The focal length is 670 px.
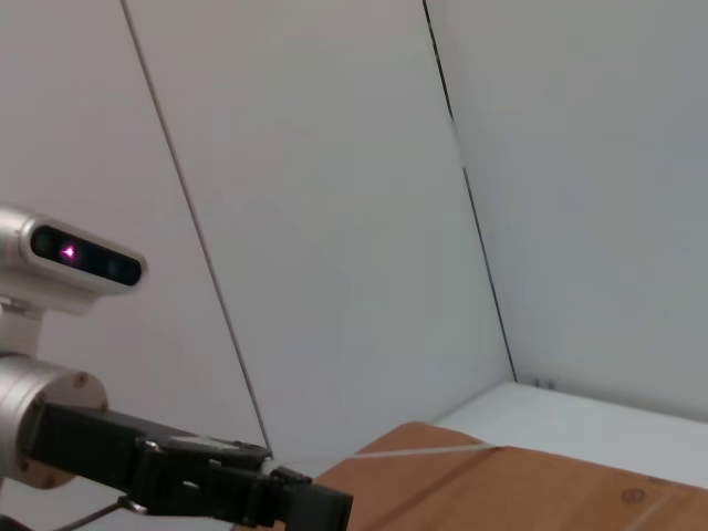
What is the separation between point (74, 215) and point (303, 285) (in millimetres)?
259

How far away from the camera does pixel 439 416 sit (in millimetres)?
904

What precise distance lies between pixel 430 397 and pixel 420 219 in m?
0.24

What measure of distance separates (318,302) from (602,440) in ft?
1.17

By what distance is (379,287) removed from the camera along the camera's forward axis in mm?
835

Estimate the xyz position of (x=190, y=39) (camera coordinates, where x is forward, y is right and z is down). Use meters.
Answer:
(0.678, -0.171, -0.229)

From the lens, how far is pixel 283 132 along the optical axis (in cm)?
74.6

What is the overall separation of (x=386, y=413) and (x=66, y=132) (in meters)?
0.49

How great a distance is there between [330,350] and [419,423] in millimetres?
152

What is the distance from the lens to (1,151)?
0.58 m

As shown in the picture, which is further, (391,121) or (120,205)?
(391,121)

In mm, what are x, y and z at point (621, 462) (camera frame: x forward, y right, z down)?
(702, 269, 203)

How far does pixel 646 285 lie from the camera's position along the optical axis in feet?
2.48

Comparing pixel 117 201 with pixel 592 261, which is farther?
pixel 592 261

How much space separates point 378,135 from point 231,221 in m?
0.22

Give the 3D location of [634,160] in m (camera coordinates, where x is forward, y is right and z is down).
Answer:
(0.721, 0.291, -0.113)

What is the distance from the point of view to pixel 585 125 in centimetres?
75.2

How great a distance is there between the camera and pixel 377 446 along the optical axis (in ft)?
2.66

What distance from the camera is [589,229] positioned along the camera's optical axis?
79.3 centimetres

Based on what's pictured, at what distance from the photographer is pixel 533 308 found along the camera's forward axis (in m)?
0.91

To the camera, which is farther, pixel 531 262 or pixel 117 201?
pixel 531 262
